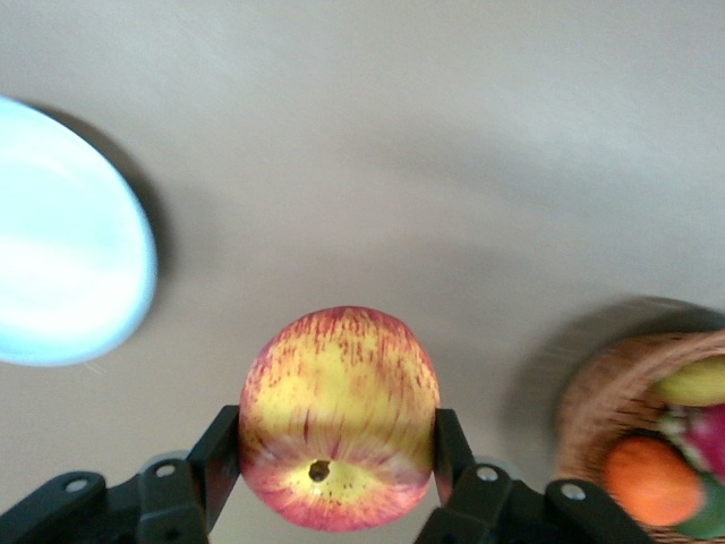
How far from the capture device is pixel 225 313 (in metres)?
0.37

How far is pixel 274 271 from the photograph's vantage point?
360 mm

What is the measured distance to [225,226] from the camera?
343 mm

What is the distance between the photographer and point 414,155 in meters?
0.33

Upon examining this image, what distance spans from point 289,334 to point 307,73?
0.23 metres

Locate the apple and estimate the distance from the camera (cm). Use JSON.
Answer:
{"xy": [338, 397], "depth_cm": 12.6}

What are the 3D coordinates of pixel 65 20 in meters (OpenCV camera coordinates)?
(-0.196, -0.167, 0.284)

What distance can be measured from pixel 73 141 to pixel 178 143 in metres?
0.07

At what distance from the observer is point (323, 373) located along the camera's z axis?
0.13 meters

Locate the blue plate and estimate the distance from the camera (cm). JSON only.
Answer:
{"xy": [57, 261], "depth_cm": 33.7}

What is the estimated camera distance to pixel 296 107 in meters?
0.31

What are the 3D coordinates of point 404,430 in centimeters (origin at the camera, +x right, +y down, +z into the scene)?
(1.1, 4.5, 13.0)

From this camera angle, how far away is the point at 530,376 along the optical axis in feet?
1.37

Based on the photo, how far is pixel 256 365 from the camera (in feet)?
0.47

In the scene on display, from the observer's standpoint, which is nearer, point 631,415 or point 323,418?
point 323,418

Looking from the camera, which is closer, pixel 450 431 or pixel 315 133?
pixel 450 431

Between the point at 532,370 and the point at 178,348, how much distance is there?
1.065ft

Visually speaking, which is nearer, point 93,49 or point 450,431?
point 450,431

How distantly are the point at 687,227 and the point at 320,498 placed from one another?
0.39 metres
